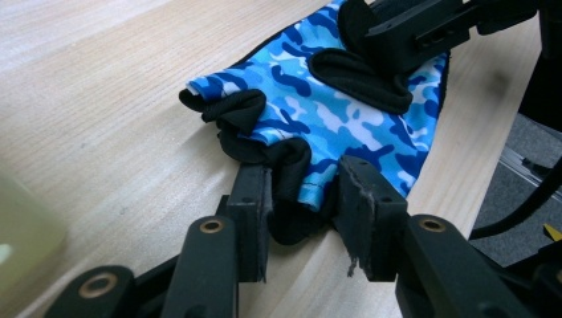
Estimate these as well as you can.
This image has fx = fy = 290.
Q: Need to know the nearer one: the point at x=403, y=74 or the point at x=465, y=57.
A: The point at x=403, y=74
Q: Check whether the distance from the camera to the point at x=33, y=25 is below 20 centimeters. (yes/no)
A: Yes
Q: What's the range from the camera to the point at x=19, y=41? Measure in cm. No need to be exact.
A: 13 centimeters
Q: What's the camera depth reading for the point at x=444, y=211? Measure in cm. No need to be exact.
A: 13 centimeters
Q: i need the depth for the point at x=267, y=137
Measure in cm. No need to be exact.
A: 9 centimeters
Q: Quick one: depth of the point at x=239, y=65? Measure in cm. No need to be exact.
A: 10 centimeters
